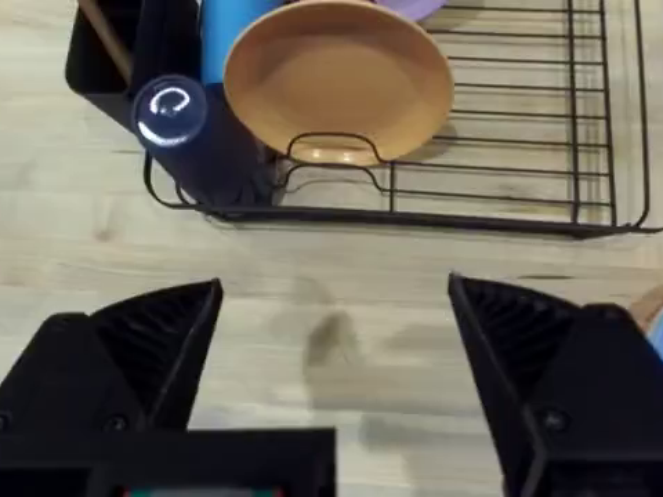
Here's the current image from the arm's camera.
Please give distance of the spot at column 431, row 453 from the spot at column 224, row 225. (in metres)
0.268 metres
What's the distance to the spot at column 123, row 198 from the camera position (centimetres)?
48.0 centimetres
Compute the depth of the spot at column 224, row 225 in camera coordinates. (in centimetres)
46.9 centimetres
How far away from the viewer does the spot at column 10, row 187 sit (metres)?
0.489 metres
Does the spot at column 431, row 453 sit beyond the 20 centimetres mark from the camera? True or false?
true
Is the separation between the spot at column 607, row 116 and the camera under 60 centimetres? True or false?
true
